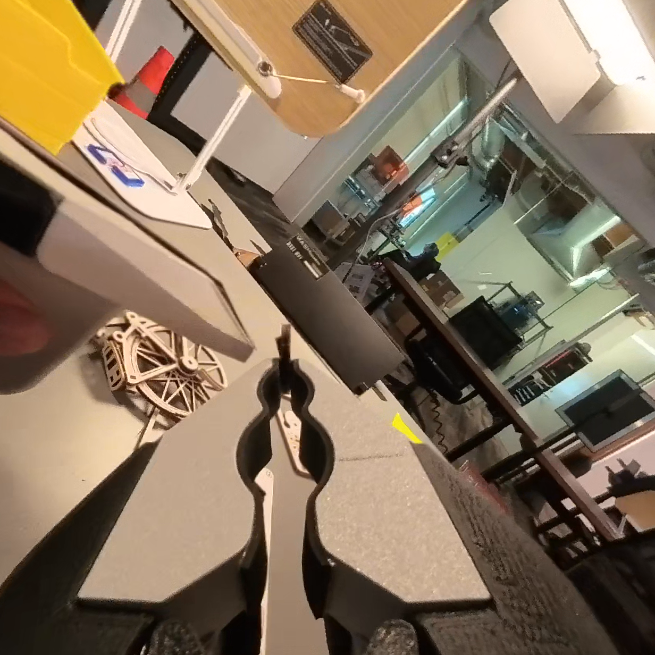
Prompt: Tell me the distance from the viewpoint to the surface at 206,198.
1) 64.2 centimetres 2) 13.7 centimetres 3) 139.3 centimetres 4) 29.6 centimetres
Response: 1

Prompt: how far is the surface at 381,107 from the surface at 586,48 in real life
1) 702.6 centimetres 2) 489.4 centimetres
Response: 2

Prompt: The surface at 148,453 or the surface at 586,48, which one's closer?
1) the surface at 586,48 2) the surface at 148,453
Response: 2

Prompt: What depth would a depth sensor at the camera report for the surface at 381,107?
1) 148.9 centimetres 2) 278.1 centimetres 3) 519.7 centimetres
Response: 3

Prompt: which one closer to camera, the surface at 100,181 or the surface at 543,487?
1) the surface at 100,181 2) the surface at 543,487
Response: 1

